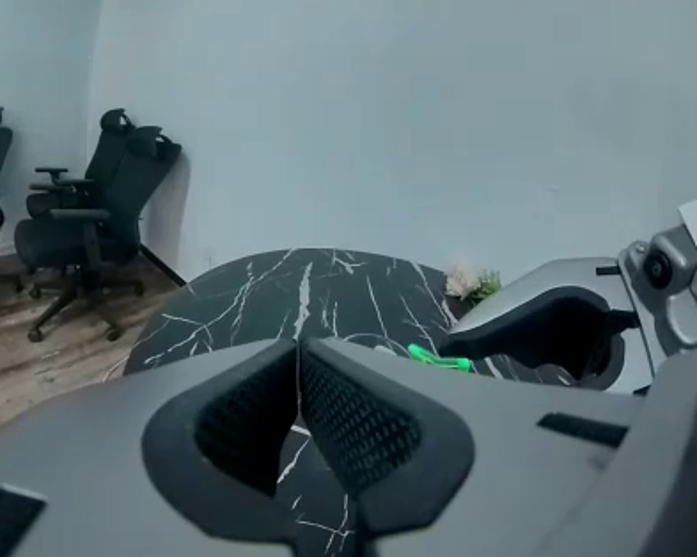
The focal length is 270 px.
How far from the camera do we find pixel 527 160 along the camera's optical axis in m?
0.602

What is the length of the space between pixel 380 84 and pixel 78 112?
227.4 centimetres

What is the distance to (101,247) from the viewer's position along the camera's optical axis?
96.5cm

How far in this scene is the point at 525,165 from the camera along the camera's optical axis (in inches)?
23.95

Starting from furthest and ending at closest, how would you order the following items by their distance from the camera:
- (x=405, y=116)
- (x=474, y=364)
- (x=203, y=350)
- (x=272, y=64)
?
1. (x=272, y=64)
2. (x=405, y=116)
3. (x=474, y=364)
4. (x=203, y=350)

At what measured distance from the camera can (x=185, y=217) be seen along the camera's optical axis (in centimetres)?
132.3

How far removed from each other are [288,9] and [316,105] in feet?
1.422

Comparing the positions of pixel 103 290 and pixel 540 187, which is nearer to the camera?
pixel 540 187

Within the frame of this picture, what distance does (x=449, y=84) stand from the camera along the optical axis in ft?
1.968

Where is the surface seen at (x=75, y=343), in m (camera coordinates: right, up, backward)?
(-1.283, -0.411, -0.933)

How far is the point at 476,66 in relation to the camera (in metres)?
0.554

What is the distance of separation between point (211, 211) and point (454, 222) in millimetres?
1101

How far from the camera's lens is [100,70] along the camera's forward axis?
3.513 feet

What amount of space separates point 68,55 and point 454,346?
264.8cm

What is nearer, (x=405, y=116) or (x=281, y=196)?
(x=405, y=116)

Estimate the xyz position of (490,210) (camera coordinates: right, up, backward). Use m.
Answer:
(0.387, 0.166, -0.688)

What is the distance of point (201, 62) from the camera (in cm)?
90.6
